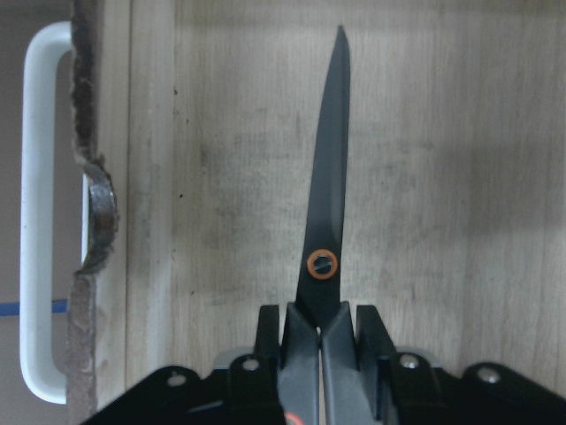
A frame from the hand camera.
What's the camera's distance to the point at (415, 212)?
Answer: Roughly 21.2 centimetres.
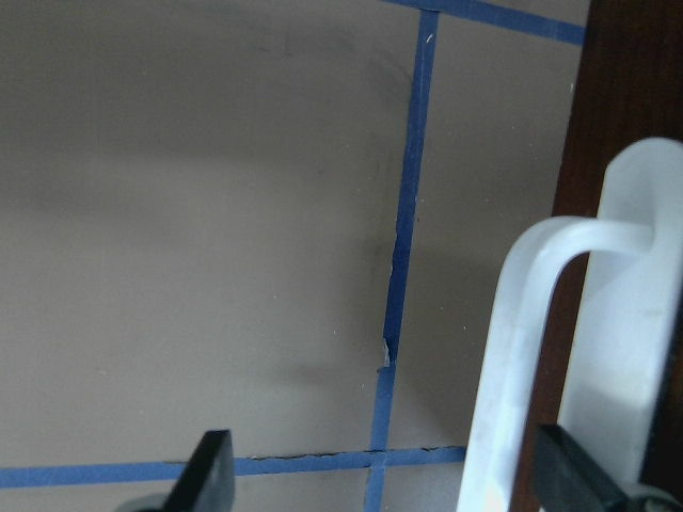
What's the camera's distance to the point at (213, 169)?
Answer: Roughly 23.0 centimetres.
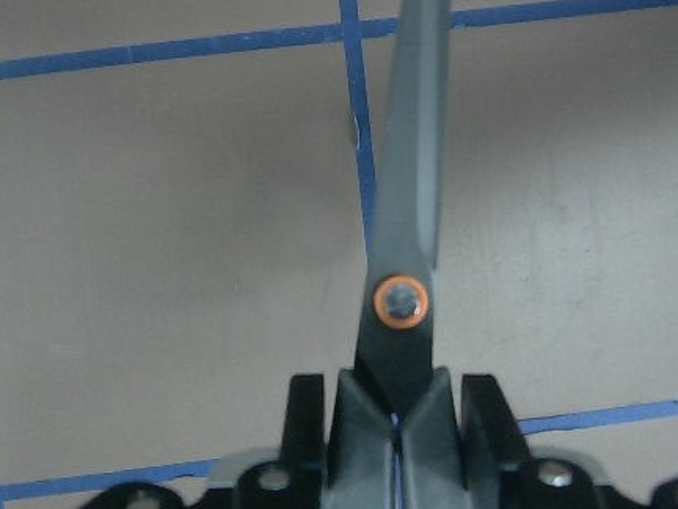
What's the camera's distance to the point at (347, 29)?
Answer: Roughly 39.7 centimetres.
